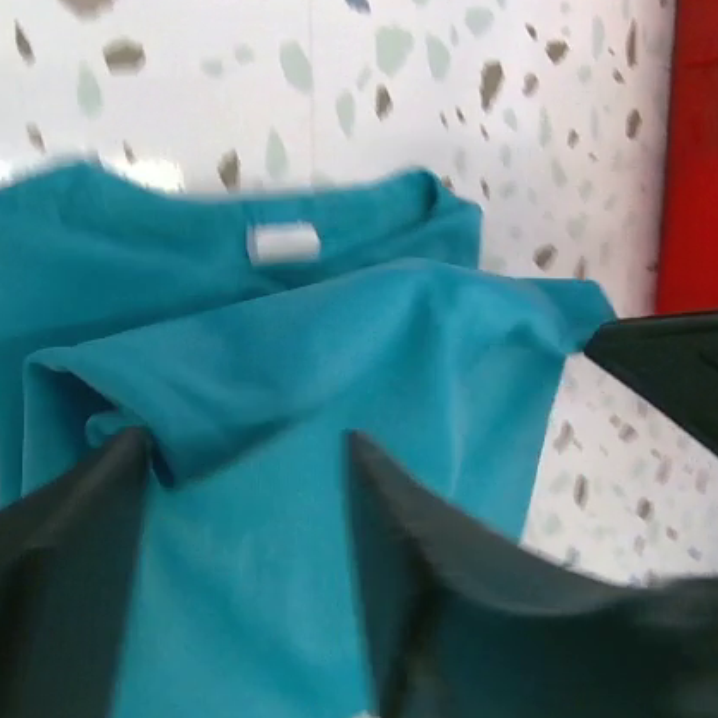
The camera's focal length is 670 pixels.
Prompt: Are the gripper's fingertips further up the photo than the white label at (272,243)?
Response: No.

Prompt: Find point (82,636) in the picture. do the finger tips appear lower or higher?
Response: Higher.

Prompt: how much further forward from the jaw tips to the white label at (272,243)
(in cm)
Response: Roughly 10.9 centimetres.

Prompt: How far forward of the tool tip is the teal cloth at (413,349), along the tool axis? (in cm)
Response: Roughly 6.2 centimetres.

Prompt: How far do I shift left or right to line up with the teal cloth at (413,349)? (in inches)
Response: Right: 2.1 inches.

